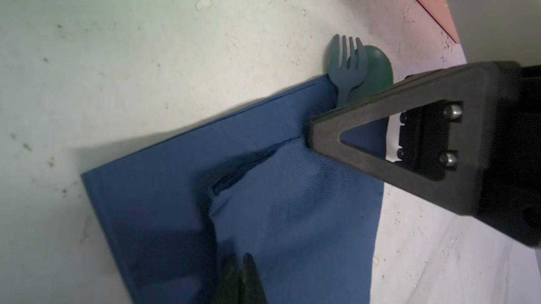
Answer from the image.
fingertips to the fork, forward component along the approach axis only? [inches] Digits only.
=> 4.0
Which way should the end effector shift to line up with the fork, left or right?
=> right
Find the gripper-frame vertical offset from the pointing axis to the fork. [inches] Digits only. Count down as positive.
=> -2.1
